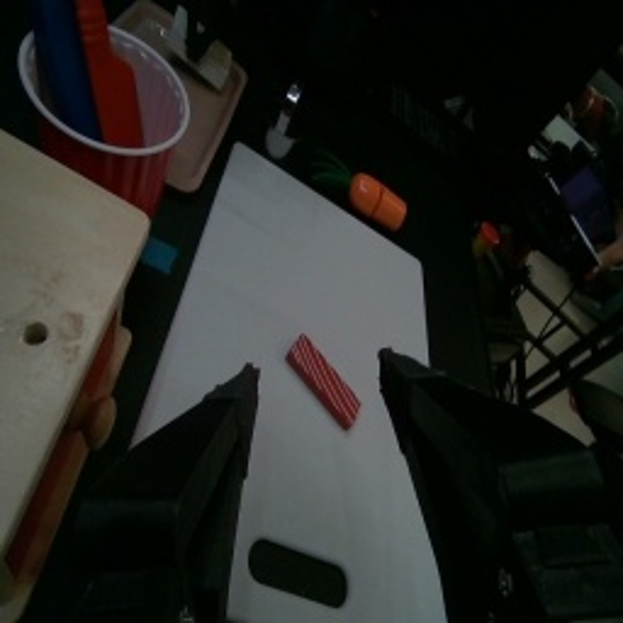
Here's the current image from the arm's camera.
Looking from the camera, how much further away is the surface at column 271, row 210 than the surface at column 66, row 227, in cm? A rough figure will do.
25
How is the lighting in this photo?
Dim, with dark shadows
How far back from the lens is the white board near column 293, row 244, in cm? A rough figure will do.
44
Which one is closer to the lens, the surface at column 276, row 302 or the surface at column 444, row 290, in this image?
surface at column 276, row 302
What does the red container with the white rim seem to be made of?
Thin plastic
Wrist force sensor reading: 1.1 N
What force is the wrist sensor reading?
The wrist force sensor reads 1.1 N.
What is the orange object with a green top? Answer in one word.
Carrot
